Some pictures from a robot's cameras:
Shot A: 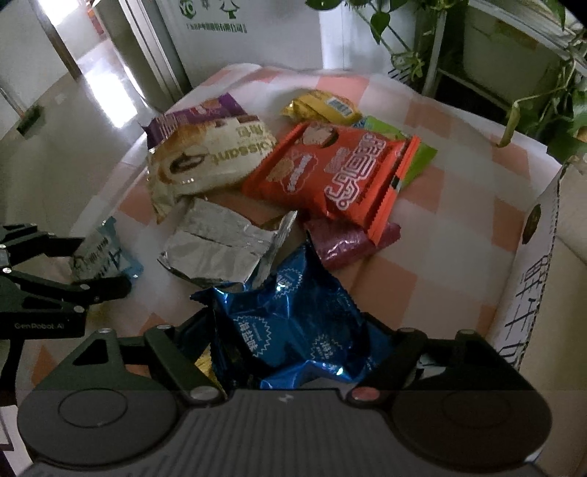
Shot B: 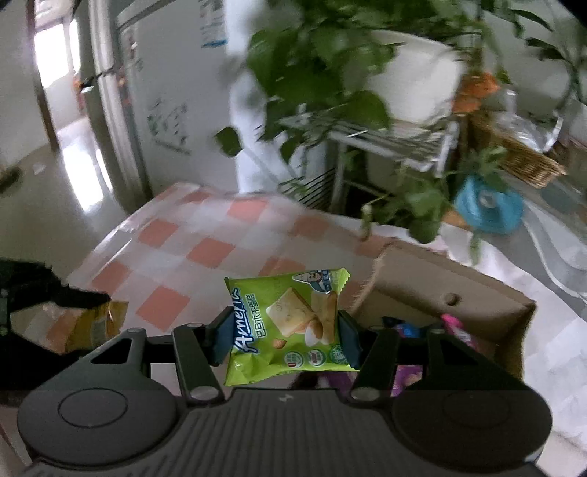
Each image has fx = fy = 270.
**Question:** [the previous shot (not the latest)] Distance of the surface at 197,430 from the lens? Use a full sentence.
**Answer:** From the lens, the surface at 197,430 is about 0.042 metres away.

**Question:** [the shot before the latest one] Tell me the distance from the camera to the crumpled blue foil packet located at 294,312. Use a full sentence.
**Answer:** Along the camera's viewing axis, the crumpled blue foil packet located at 294,312 is 0.120 metres out.

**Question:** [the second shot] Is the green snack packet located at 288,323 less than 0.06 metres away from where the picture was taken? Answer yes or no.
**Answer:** no

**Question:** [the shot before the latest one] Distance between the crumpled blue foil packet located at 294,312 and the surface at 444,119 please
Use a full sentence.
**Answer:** A string stretched from the crumpled blue foil packet located at 294,312 to the surface at 444,119 would measure 0.287 metres.

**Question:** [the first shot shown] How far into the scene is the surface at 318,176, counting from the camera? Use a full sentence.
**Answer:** The distance from the camera to the surface at 318,176 comes out to 0.172 metres.

